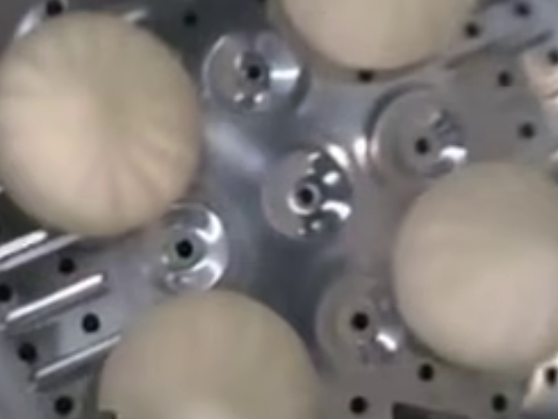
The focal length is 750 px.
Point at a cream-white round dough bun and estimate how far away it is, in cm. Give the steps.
Position in the image: (87, 105)
Edge pixels: (91, 14), (91, 235)
Size in the image = 235 - 14 = 221 px
True size ~ 7.2 cm
Distance from the camera = focal length * true size / size in the image = 750 * 7.2 / 221 = 24.4 cm
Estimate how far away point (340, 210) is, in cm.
28.1
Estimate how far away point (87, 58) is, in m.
0.237
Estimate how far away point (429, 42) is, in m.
0.263
